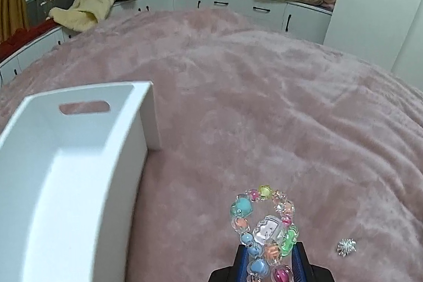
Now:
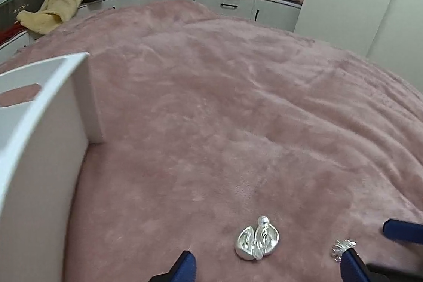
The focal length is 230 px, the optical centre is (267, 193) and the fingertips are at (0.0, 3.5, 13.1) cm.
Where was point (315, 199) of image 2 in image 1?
[329, 206]
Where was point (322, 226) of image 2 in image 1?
[332, 228]
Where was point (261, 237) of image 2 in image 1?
[285, 234]
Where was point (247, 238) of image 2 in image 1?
[274, 234]
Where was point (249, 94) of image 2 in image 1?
[281, 113]
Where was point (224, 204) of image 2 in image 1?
[258, 206]
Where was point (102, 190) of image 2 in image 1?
[163, 191]
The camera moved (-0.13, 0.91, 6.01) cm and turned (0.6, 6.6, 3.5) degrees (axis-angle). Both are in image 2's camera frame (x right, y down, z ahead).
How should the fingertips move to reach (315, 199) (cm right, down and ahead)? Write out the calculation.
In image 1: (329, 206)
Lens distortion: too large to triangulate
Depth ≈ 20.2 cm
Right of the camera ≈ 4.4 cm
Down from the camera ≈ 0.6 cm
From the fingertips = (right, down, depth) − fingertips = (4.4, 0.6, 20.2) − (0.0, 3.5, 13.1) = (4.4, -2.9, 7.1) cm
Would closing now pinch that exact spot? no
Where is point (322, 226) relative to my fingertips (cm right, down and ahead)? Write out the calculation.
In image 1: (332, 228)
Lens distortion: too large to triangulate
Depth ≈ 18.6 cm
Right of the camera ≈ 4.6 cm
Down from the camera ≈ 2.8 cm
From the fingertips = (right, down, depth) − fingertips = (4.6, 2.8, 18.6) − (0.0, 3.5, 13.1) = (4.6, -0.7, 5.5) cm
Would closing now pinch that exact spot? no
